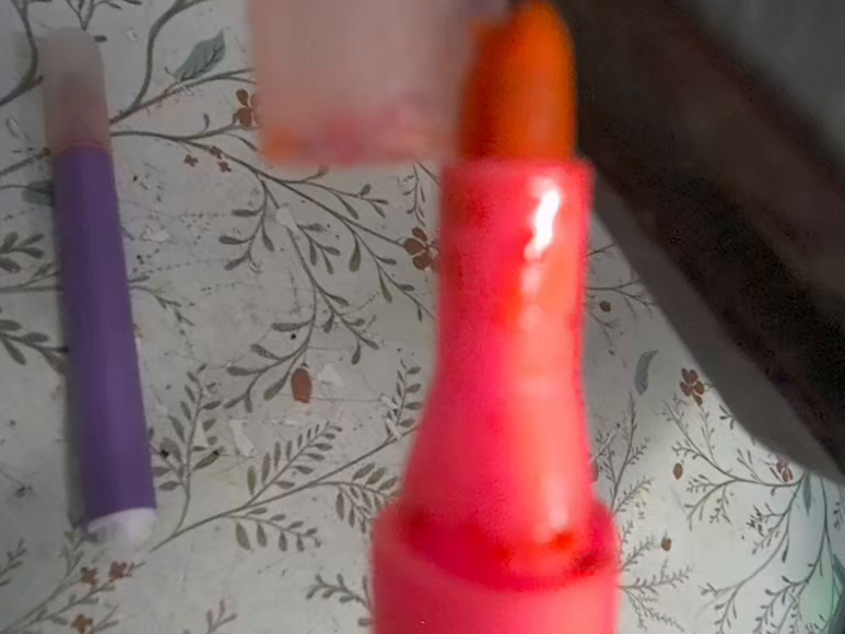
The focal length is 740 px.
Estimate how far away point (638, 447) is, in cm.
32.4
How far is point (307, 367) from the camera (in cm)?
23.1
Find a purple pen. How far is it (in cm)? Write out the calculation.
Pixel: (106, 400)
Edges: (60, 32), (124, 544)
Apparent size = √((124 - 60)² + (544 - 32)²) = 516 px
Physical size ≈ 13.6 cm
Depth = focal length × physical size / apparent size = 740 × 13.6 / 516 = 19.5 cm
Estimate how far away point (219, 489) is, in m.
0.200
